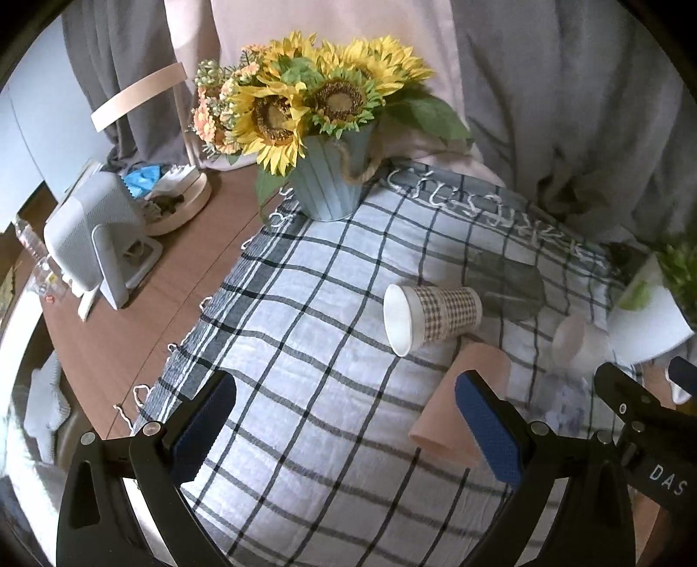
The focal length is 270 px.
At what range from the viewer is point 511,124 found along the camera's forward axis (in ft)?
0.909

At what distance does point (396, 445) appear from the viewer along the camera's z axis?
23.4 centimetres

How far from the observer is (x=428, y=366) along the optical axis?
0.277 m

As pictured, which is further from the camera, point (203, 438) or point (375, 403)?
point (375, 403)

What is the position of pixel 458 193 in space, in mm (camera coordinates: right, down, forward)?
(188, -170, 397)

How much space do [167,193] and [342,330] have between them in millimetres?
435

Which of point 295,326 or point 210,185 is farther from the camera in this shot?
point 210,185

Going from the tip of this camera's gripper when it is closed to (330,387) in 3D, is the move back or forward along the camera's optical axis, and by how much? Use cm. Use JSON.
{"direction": "forward", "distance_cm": 14.0}

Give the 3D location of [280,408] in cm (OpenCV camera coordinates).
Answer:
(-6.8, 11.9, 25.9)

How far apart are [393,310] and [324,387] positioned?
109mm

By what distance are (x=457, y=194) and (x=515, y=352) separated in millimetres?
268

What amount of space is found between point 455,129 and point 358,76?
166mm

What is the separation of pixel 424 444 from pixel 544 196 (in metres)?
0.415

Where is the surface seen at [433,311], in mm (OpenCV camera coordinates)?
(84, 15, 245)

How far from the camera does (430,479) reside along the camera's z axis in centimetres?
21.2

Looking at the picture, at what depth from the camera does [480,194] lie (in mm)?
380

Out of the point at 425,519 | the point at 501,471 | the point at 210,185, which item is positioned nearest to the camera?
the point at 501,471

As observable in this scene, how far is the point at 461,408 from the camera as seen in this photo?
0.100 m

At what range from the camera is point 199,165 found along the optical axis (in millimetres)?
514

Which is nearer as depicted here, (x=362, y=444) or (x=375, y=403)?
(x=362, y=444)

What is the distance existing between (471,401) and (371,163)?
1.062ft

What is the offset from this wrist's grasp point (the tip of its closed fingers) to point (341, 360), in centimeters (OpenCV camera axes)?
(-0.4, 3.5, 15.4)

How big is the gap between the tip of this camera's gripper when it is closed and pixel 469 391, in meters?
0.062

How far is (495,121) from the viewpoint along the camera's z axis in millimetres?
318

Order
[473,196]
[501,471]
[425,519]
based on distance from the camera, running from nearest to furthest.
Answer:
[501,471], [425,519], [473,196]

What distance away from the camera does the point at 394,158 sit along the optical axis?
0.416m

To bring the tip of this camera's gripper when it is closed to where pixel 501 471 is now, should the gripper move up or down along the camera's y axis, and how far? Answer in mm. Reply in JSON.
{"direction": "down", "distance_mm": 21}
